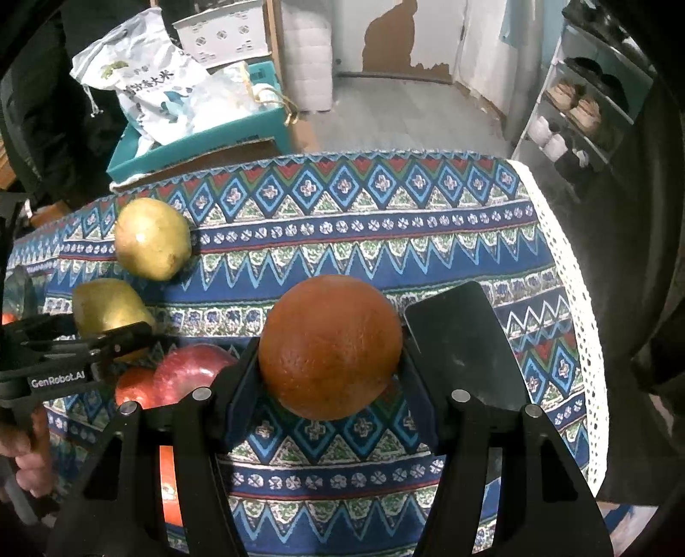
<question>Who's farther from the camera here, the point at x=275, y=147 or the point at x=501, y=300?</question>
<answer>the point at x=275, y=147</answer>
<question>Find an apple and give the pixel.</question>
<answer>x=193, y=373</answer>
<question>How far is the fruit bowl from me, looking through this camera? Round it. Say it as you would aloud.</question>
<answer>no fruit bowl in this image</answer>
